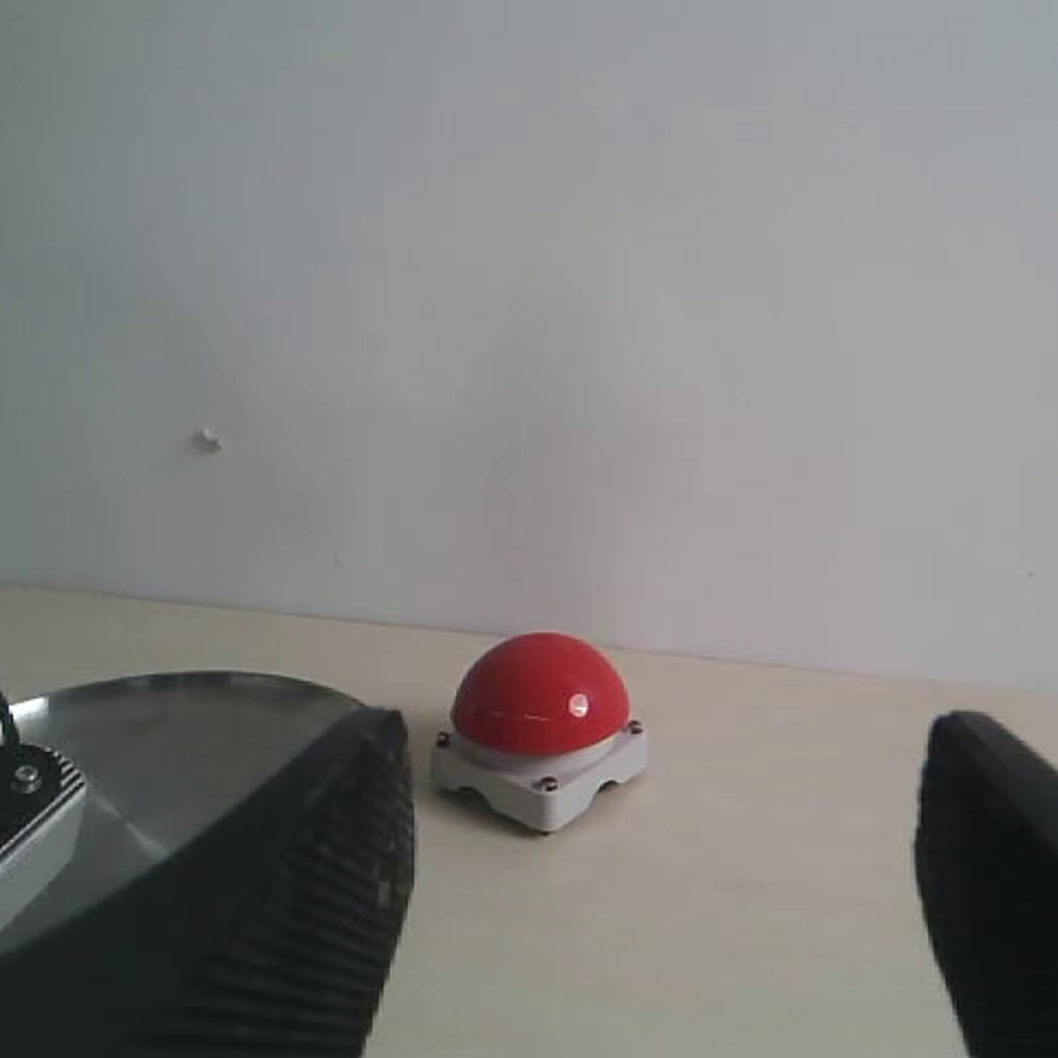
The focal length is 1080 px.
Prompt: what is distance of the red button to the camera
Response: around 0.526 m

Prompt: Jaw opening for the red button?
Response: around 0.084 m

